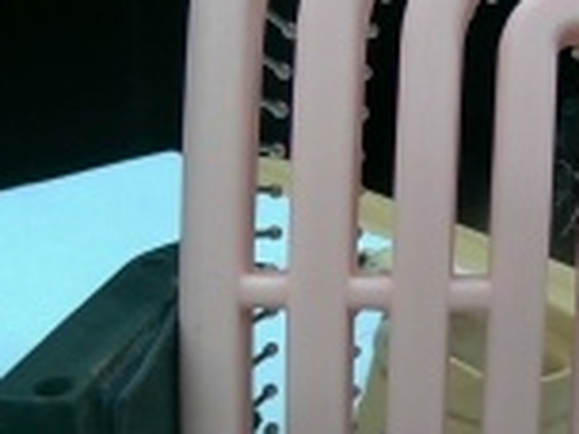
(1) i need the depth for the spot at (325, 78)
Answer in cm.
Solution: 7.1
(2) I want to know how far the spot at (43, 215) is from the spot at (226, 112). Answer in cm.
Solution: 49.3
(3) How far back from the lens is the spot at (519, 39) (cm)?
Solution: 7.1
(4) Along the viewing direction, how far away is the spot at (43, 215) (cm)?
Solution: 54.7
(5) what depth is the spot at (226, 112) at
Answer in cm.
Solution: 7.4
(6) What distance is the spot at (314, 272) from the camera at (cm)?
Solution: 7.0
